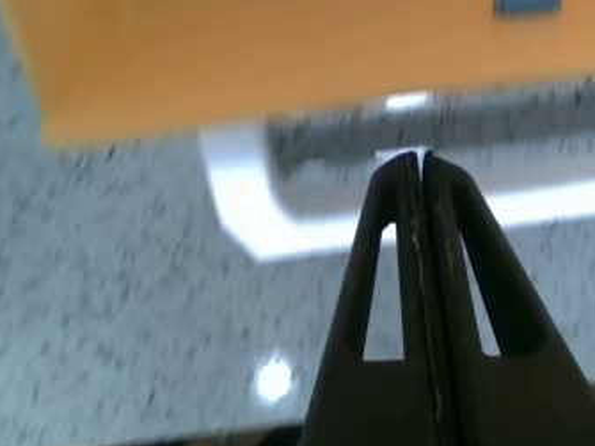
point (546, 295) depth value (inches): 8
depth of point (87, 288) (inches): 8
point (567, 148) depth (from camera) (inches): 7
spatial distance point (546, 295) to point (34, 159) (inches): 7
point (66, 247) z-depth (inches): 8
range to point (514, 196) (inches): 7
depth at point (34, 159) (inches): 7
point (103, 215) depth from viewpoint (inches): 7
